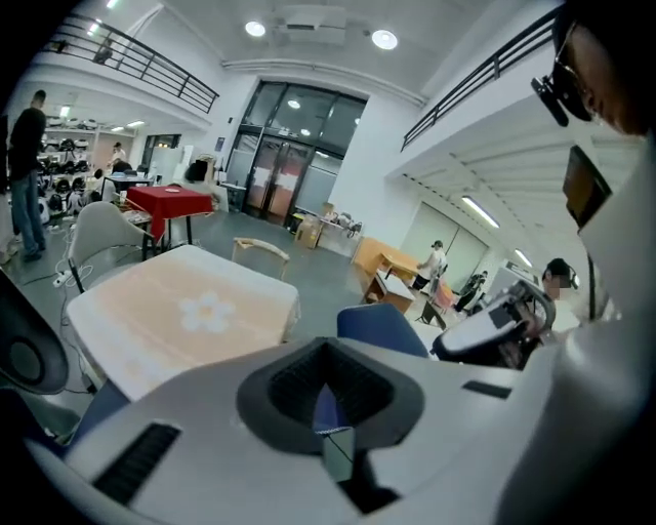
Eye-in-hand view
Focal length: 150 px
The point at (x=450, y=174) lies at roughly 2.12 metres from the camera.
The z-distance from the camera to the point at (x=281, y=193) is 4.29 metres.
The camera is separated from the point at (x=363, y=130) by 3.30 metres.
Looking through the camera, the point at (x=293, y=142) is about 3.77 metres away.
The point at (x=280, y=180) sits 4.17 metres from the camera.
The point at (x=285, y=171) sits 4.07 metres from the camera.
